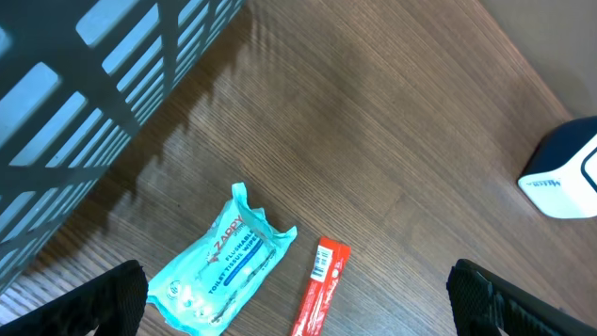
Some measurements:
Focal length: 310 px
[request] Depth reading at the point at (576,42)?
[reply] I'd estimate 38.4 centimeters.
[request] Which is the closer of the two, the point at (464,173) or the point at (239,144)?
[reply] Going with the point at (239,144).
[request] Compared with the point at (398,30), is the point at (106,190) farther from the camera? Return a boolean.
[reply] False
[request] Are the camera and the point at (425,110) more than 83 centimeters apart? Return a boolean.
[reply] False
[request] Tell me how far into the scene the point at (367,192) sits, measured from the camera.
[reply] Somewhere near 33.6 centimeters.
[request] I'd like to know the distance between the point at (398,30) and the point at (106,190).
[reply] Around 35.2 centimeters.
